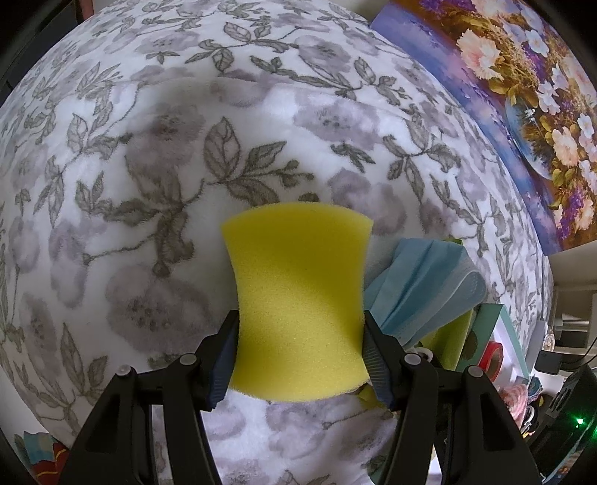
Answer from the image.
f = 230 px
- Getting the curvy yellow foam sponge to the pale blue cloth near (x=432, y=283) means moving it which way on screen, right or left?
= right
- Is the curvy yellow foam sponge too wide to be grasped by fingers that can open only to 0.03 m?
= Yep.
